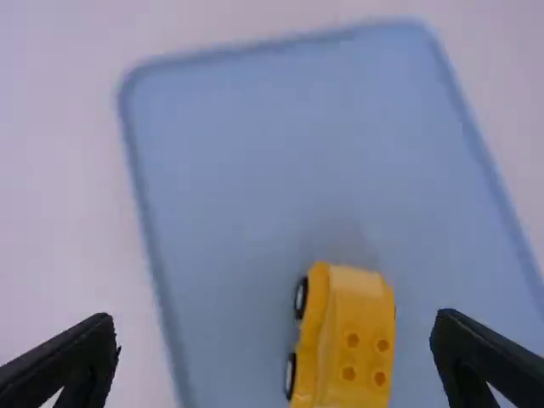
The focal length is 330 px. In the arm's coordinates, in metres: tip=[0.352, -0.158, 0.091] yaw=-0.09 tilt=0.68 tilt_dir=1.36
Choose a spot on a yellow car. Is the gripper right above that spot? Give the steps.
Yellow car: at (341, 363)
Going straight down, the gripper lands at: (257, 302)
Error right in the picture ≈ 0.036 m
Error up in the picture ≈ -0.025 m
Picture right, in the arm's axes = (cos(yaw), sin(yaw)) = (cos(-0.09), sin(-0.09)) = (0.996, -0.090)
Picture up, in the arm's axes = (-sin(yaw), cos(yaw)) = (0.090, 0.996)
Move = error right · picture right + error up · picture up = 0.036 · (0.996, -0.090) + (-0.025) · (0.090, 0.996) = (0.034, -0.028) m
Goal = tip + move = (0.352, -0.158) + (0.034, -0.028) = (0.386, -0.186) m
Distance to move = √(0.034² + (-0.028)²) = 0.044 m
Lined up (within 0.02 m)? 0.044 ≥ 0.02, so no
